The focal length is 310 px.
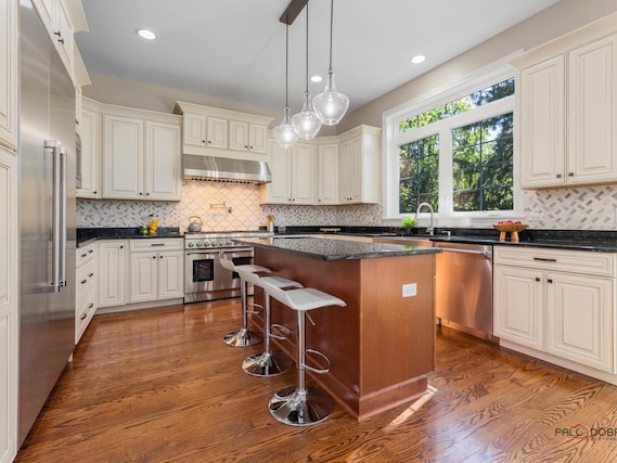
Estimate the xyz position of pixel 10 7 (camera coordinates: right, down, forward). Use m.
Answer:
(-1.19, -0.90, 1.27)

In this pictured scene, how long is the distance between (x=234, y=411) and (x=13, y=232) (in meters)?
1.41

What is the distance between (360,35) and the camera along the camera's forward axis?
3.28 m

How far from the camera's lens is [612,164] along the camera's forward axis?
7.28 feet

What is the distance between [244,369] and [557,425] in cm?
194

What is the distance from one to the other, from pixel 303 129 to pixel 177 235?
2446mm

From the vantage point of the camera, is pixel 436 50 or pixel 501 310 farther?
pixel 436 50

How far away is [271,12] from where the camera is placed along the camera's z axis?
2.94 metres

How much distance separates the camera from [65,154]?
1803 mm

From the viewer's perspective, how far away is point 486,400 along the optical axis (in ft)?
6.27

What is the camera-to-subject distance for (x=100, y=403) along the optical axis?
1.91 m

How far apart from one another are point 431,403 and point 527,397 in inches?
25.0

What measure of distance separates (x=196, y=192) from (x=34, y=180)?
328cm

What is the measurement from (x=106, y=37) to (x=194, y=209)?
2266mm

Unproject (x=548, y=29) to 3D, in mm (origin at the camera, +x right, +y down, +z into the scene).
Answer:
(2211, -1860, 2861)

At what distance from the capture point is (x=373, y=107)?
202 inches

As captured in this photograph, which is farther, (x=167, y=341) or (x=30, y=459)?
(x=167, y=341)

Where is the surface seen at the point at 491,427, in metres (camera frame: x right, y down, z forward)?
(0.98, 1.05, 1.66)

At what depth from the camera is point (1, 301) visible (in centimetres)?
124

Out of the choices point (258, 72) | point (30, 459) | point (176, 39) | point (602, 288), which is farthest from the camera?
point (258, 72)

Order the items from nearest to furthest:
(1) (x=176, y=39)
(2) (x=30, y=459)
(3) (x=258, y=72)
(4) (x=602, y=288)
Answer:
(2) (x=30, y=459) < (4) (x=602, y=288) < (1) (x=176, y=39) < (3) (x=258, y=72)

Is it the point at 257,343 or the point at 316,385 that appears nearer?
the point at 316,385

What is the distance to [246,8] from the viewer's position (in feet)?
9.42
